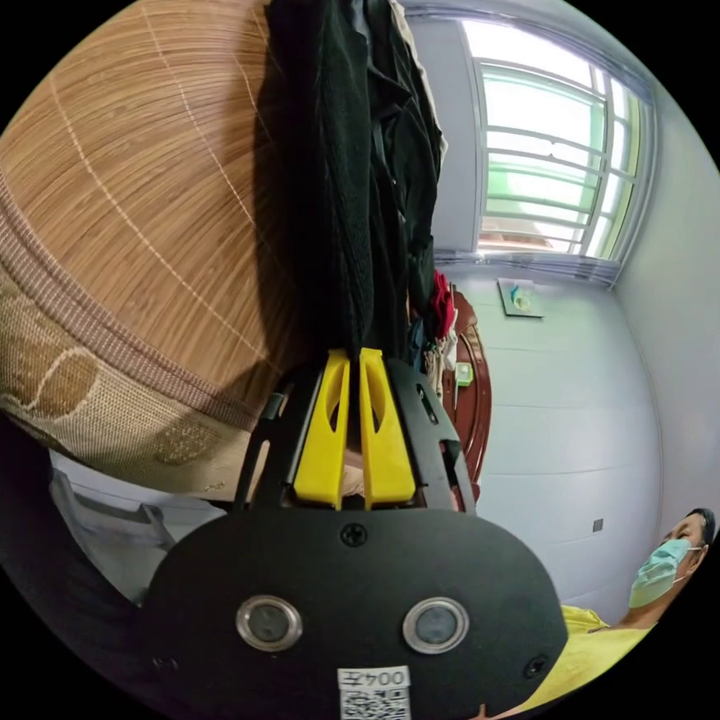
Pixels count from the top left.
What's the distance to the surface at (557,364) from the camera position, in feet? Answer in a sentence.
The camera is 7.9 feet from the surface at (557,364).
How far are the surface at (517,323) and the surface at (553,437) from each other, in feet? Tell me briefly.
Estimated: 5.6 feet.
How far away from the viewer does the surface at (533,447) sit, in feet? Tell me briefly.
Roughly 6.6 feet from the viewpoint.
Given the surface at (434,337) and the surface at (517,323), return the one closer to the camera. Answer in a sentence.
That's the surface at (434,337).
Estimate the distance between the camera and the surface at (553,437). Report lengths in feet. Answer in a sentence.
I'd say 6.5 feet.
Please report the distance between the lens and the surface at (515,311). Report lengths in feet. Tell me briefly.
Looks like 10.0 feet.
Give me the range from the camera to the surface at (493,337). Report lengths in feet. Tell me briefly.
Close to 9.6 feet.
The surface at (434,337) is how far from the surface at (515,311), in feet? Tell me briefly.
Roughly 6.9 feet.
